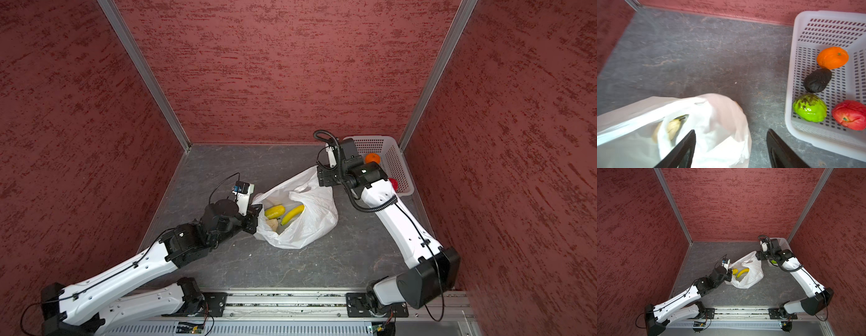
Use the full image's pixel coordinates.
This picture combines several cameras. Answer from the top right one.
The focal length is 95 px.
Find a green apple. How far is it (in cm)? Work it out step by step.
Position in the image: (809, 107)
Opposite edges: (804, 118), (817, 96)
Size in pixels = sqrt((817 - 804)^2 + (118 - 96)^2) = 26 px
Real size: about 6.8 cm
Depth = focal length * real size / size in pixels = 95 * 6.8 / 26 = 24.8 cm
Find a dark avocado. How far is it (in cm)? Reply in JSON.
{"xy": [817, 80], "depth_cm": 28.5}
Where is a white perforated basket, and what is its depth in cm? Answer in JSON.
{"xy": [790, 102], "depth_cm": 23.4}
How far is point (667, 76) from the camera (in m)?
0.414
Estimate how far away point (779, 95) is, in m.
0.341
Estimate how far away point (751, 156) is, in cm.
30.5
